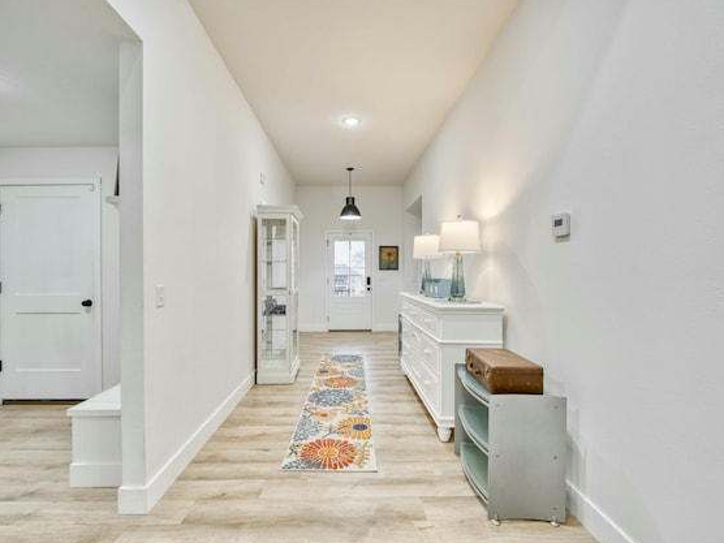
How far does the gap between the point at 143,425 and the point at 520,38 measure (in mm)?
3160

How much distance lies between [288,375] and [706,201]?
11.5ft

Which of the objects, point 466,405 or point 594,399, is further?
point 466,405

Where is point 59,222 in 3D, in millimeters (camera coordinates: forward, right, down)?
(3210, -2937, -478)

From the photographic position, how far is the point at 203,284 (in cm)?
243

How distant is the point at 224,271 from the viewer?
2.87 m

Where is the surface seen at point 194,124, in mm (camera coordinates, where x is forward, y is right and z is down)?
(2267, -1133, -992)

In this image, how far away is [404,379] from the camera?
12.8 ft

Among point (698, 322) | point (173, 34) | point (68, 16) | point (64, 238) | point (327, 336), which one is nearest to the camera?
point (698, 322)

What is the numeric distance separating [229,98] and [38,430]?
3.11m

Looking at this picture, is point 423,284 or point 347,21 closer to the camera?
point 347,21

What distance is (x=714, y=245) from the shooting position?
1.08 m

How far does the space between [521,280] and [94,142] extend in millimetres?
3876

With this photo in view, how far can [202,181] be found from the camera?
240 cm

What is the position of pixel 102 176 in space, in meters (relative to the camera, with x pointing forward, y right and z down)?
(3.24, -2.53, -0.92)

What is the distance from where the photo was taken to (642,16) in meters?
1.33

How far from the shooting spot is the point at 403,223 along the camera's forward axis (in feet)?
23.0

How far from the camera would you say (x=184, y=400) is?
2096 millimetres

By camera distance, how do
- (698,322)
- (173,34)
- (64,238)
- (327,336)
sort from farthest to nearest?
(327,336), (64,238), (173,34), (698,322)

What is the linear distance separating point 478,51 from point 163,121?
2.37 meters

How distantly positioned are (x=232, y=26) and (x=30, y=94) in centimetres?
147

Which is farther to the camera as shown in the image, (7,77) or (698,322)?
(7,77)

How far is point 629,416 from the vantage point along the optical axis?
54.5 inches
